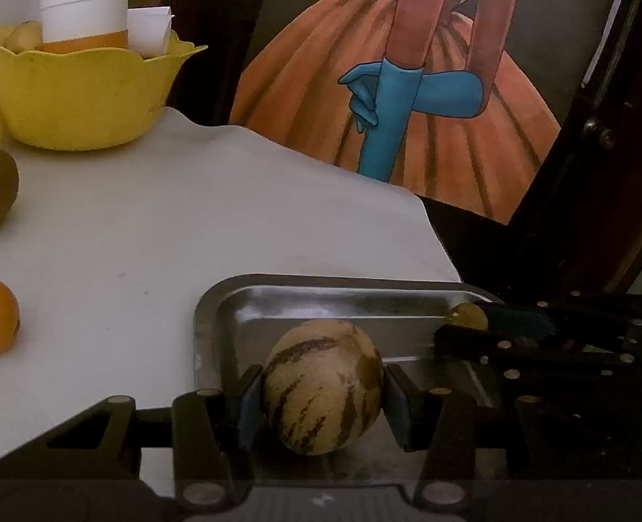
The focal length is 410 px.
Looking at the spot at (x=228, y=25) and the spot at (x=409, y=267), the camera sits closer to the spot at (x=409, y=267).
Looking at the spot at (x=155, y=297) and the spot at (x=136, y=368), the camera sits closer to the spot at (x=136, y=368).
Looking at the spot at (x=90, y=371) and the spot at (x=142, y=205), the camera sits closer to the spot at (x=90, y=371).
The distance between the camera and the spot at (x=359, y=204) comes out to 39.3 cm.
The estimated distance from the spot at (x=409, y=267) to the spot at (x=90, y=371) is 24.7 cm.
